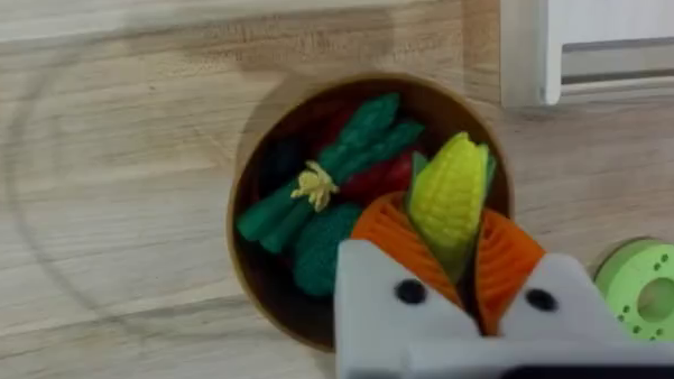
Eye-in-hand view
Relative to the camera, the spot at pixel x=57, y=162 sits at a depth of 25.7 cm.
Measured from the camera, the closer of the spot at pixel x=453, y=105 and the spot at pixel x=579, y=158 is the spot at pixel x=453, y=105.
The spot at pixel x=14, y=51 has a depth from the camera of 24.4 cm.
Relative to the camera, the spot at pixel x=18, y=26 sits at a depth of 24.2 cm.
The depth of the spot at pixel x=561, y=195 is 31.6 cm.
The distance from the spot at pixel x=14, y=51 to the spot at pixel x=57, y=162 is 6.9 cm.
